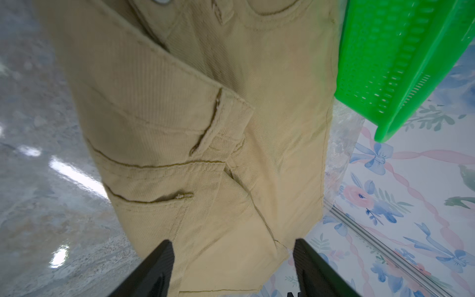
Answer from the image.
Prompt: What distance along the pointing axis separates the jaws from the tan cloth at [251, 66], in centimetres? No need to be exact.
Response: 11 centimeters

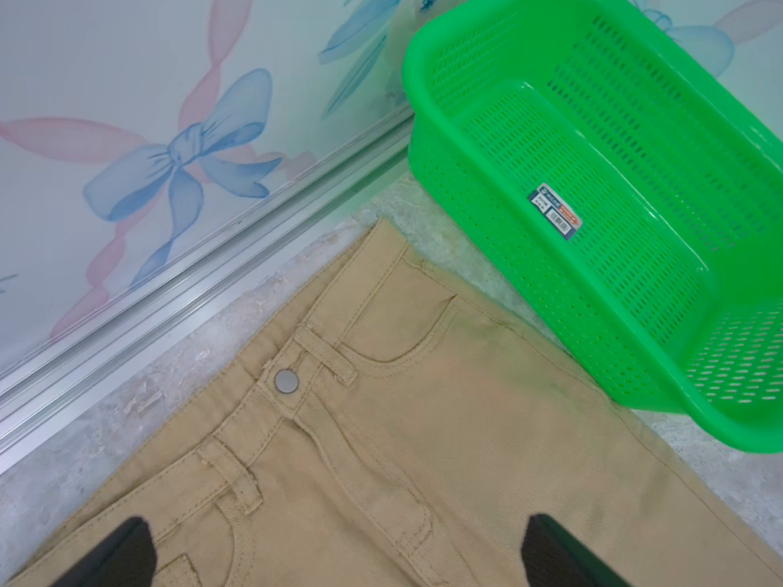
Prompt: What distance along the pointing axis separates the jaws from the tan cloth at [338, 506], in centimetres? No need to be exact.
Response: 13 centimeters

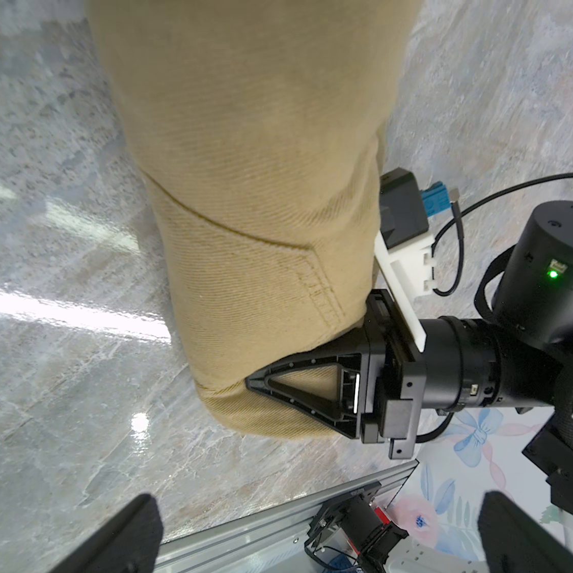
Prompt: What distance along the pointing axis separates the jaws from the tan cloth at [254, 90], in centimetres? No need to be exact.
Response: 3 centimeters

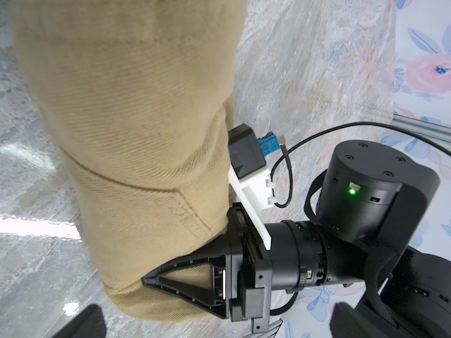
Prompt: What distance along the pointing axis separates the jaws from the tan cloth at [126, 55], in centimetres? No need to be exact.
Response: 2 centimeters

